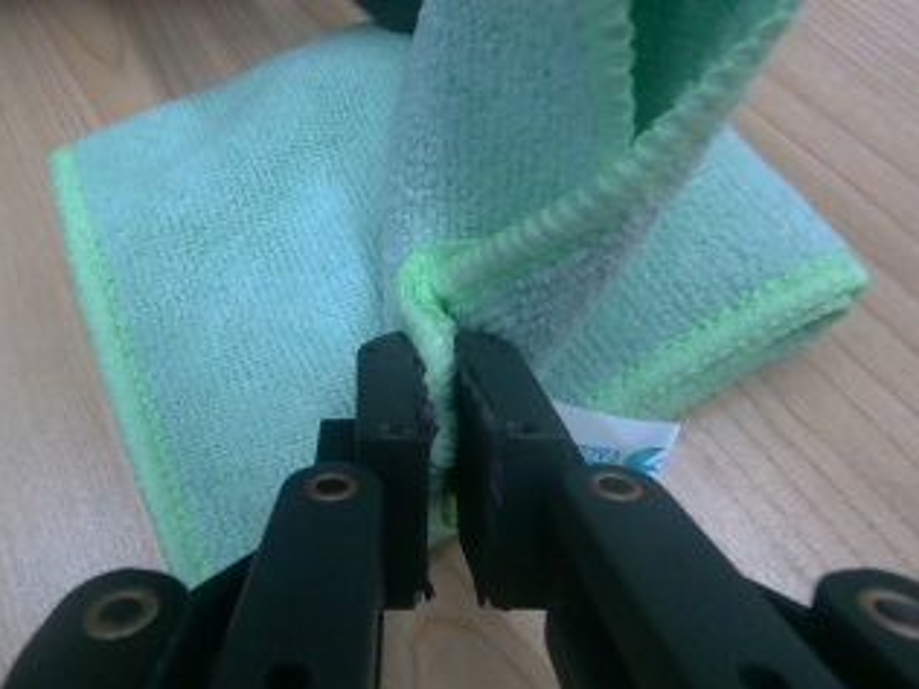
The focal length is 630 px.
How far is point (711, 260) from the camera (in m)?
0.092
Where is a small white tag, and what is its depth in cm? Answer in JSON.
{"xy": [615, 440], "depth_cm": 8.8}
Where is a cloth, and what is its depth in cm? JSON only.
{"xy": [423, 184], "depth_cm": 10.1}
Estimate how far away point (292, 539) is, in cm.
6.1
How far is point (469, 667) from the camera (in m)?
0.105
